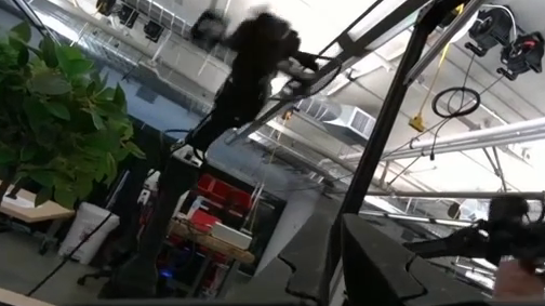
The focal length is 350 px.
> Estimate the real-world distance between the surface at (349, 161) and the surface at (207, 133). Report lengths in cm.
Looks like 433 cm.
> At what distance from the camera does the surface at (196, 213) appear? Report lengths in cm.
That's 277 cm.
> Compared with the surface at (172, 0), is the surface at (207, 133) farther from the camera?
no
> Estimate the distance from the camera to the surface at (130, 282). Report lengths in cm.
It's 66 cm away.
